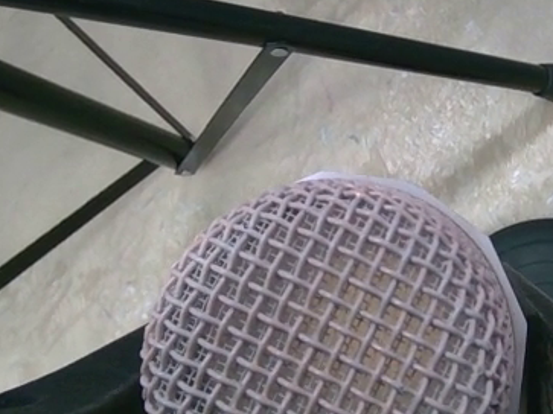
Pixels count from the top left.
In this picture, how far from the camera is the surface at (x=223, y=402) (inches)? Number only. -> 3.2
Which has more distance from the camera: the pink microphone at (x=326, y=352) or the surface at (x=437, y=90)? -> surface at (x=437, y=90)
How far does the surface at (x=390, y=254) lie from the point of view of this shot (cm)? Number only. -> 8.0
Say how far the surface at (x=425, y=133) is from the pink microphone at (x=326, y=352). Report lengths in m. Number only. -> 0.279
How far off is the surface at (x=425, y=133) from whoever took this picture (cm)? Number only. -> 34.3
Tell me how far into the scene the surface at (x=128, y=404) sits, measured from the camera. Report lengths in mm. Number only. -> 80
